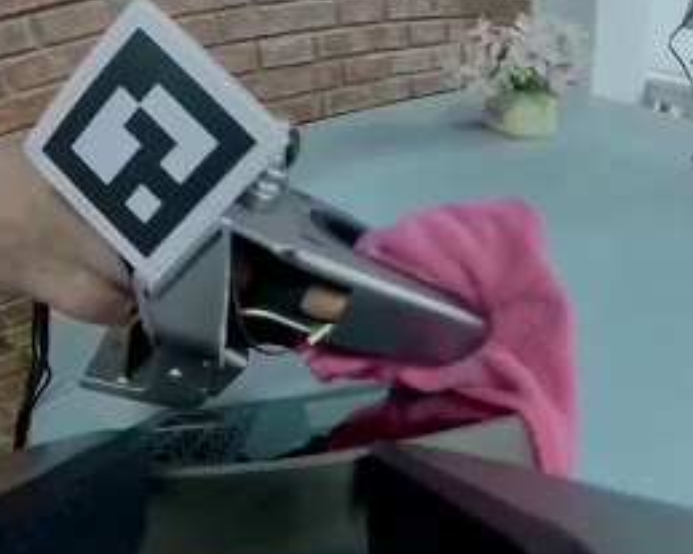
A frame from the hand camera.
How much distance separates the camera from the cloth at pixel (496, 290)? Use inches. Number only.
7
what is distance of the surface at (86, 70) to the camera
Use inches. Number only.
4
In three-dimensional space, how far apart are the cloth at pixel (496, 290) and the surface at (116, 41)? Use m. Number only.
0.17
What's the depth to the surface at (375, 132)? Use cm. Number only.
68
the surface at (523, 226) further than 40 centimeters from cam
no
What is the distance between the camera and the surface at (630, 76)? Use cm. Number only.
101
